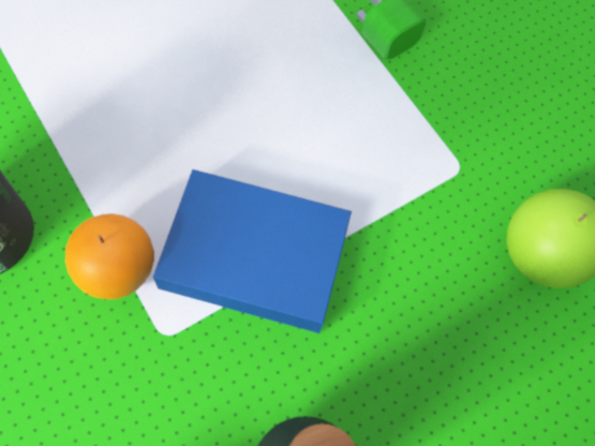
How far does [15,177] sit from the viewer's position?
570 millimetres

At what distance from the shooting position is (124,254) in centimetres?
48.9

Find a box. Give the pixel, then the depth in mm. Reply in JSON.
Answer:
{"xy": [253, 250], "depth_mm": 523}

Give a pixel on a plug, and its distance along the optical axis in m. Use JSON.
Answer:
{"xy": [391, 25], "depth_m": 0.608}

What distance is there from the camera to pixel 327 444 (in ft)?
0.92

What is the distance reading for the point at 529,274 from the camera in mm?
532

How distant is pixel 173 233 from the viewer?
1.721 ft

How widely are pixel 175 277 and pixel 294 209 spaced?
10.8 cm

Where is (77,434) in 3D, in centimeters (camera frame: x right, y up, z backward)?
(-16.2, -15.6, -49.2)

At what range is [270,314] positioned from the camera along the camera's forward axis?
52.0cm

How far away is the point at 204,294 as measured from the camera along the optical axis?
1.694ft

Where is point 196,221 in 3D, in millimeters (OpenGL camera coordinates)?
(-79, 1, -530)

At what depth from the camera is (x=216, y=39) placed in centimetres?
63.8
